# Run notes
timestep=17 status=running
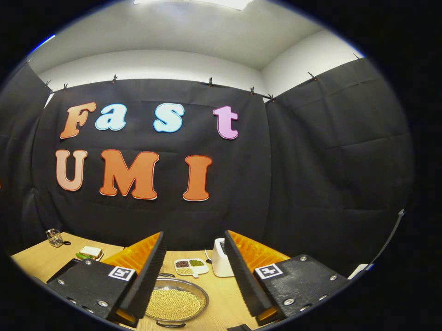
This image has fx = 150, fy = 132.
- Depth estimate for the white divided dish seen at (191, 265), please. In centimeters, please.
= 51.6
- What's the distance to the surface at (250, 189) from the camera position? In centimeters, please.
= 97.5
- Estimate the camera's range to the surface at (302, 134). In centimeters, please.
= 87.3
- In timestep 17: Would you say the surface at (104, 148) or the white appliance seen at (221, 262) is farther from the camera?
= surface at (104, 148)
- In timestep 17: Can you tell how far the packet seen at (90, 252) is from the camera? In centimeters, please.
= 34.0
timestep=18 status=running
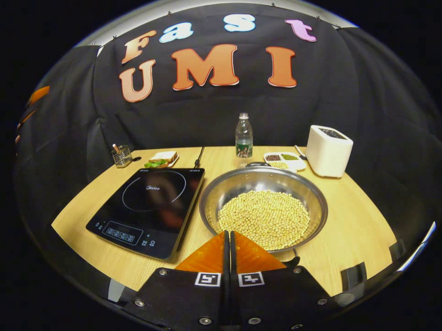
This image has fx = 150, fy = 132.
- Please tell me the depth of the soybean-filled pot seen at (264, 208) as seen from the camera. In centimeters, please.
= 29.9
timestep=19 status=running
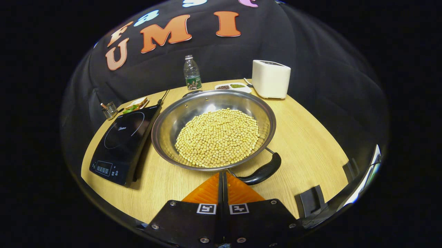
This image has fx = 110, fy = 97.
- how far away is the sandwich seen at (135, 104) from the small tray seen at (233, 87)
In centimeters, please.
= 48.3
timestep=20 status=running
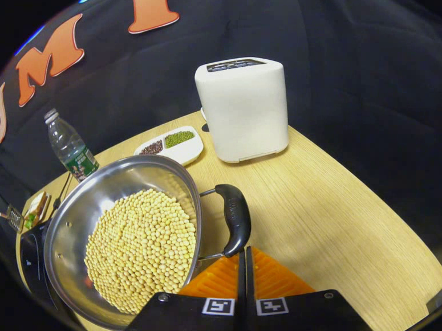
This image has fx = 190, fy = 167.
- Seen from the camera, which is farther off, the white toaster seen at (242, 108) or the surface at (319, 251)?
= white toaster seen at (242, 108)
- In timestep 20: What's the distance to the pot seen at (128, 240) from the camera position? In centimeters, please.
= 20.2
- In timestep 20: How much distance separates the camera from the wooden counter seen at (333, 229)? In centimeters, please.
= 15.1
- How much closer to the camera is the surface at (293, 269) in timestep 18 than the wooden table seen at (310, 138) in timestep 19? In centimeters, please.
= 15.7
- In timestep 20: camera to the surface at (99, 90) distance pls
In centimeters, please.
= 43.1
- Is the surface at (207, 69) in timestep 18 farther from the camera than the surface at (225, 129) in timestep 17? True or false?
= false
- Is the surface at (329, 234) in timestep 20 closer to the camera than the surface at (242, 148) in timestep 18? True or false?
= true
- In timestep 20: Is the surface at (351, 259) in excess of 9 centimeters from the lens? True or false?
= true
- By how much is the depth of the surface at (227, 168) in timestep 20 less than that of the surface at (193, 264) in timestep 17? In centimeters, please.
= 25.7
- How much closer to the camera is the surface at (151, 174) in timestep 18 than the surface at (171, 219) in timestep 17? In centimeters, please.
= 34.7
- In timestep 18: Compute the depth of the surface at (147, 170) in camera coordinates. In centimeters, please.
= 44.2
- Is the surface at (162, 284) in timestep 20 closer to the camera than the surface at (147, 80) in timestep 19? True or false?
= true
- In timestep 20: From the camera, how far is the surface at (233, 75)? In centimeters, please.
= 18.2
